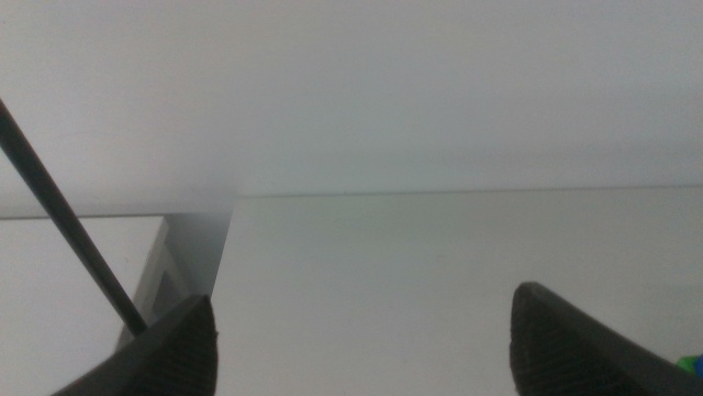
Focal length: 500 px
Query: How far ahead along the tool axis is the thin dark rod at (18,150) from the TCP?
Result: 0.240 metres
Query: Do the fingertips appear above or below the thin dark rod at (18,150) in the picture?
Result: below
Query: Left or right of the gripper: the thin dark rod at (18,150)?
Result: left
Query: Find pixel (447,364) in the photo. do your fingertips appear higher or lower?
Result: higher
